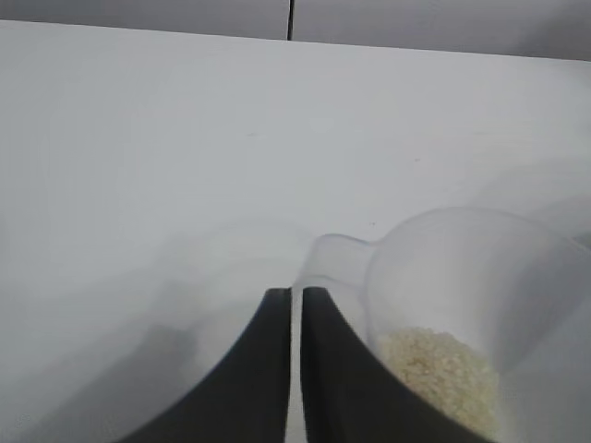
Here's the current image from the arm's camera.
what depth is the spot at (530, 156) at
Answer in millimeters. 291 millimeters.
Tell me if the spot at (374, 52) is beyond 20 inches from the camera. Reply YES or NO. NO
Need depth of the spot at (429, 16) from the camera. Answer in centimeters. Roughly 41.8 centimeters.
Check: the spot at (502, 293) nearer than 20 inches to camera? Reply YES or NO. YES
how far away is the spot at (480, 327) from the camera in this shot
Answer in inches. 8.6 inches, roughly.
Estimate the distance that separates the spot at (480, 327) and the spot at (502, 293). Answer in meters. I'd say 0.021 meters.
